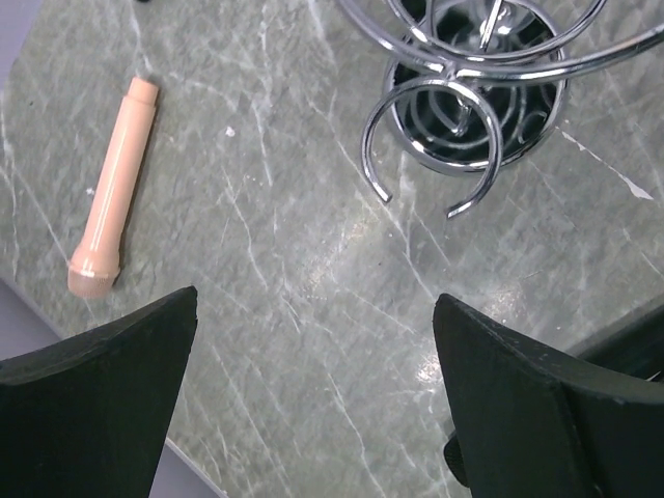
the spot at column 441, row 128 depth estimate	350 millimeters
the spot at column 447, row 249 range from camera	365 millimeters
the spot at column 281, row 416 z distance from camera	428 millimeters
